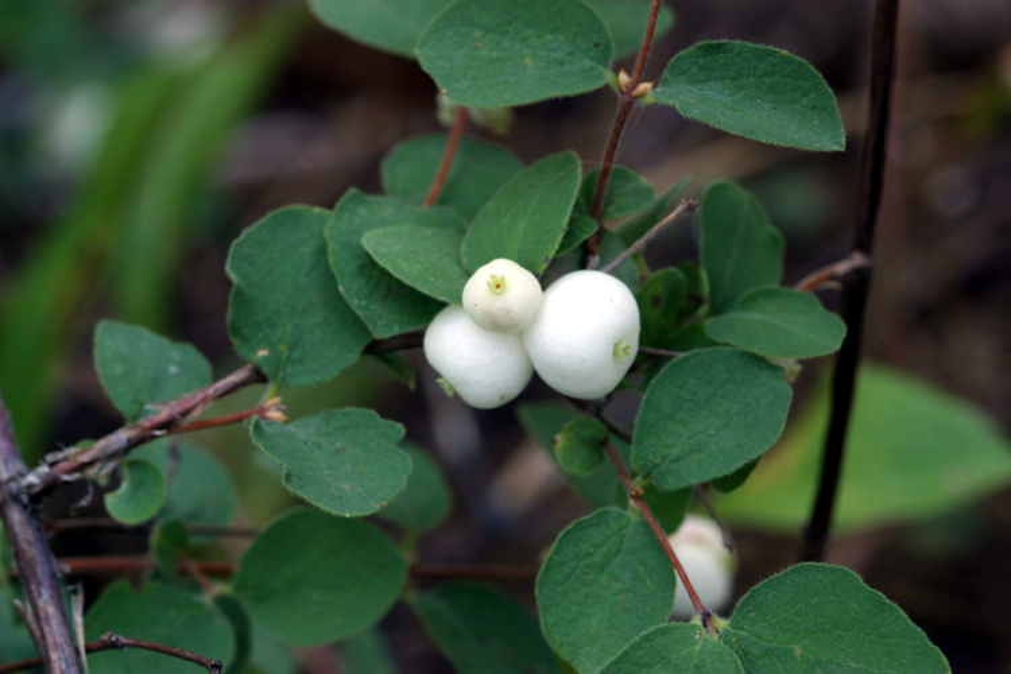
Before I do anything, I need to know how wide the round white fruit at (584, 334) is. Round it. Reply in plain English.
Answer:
For the round white fruit at (584, 334), the width is 1 centimetre.
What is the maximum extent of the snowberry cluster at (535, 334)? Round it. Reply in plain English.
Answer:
A ruler laid along the snowberry cluster at (535, 334) would read about 2 centimetres.
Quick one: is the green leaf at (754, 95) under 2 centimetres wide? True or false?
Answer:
True
